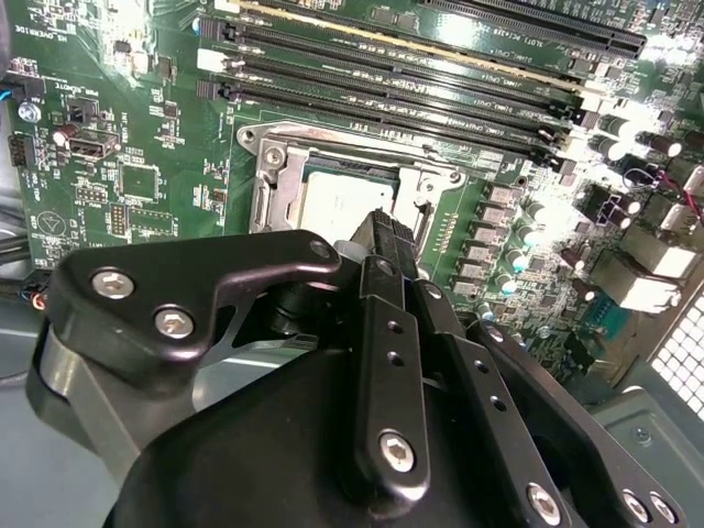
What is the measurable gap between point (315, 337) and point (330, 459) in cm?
4.9

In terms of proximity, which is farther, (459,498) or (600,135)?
(600,135)

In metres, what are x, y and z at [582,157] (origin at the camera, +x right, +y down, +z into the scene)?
(0.107, -0.047, 0.199)

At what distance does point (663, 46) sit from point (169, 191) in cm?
21.9

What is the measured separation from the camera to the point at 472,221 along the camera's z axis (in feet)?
0.696

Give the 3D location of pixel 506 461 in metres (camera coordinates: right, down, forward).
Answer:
(0.025, 0.033, 0.071)

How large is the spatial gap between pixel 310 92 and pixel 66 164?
0.110 metres

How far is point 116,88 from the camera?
17.3cm

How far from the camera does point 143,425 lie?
2.58 inches

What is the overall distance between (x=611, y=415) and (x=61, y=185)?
0.279 meters

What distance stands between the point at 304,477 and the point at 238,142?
0.508 ft

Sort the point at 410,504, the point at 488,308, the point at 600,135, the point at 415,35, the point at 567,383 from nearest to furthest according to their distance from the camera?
the point at 410,504, the point at 415,35, the point at 600,135, the point at 488,308, the point at 567,383

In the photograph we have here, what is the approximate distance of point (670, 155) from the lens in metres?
0.189

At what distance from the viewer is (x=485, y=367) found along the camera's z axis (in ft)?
0.316

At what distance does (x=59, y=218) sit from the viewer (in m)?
0.199

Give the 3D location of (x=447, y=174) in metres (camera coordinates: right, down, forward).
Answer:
(0.044, -0.039, 0.198)

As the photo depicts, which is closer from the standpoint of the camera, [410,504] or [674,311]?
[410,504]

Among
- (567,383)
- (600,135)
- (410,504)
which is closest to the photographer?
(410,504)

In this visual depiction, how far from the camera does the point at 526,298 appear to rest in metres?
0.237

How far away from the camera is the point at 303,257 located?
106 mm

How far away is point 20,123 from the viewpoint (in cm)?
17.7

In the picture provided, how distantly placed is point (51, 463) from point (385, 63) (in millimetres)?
206
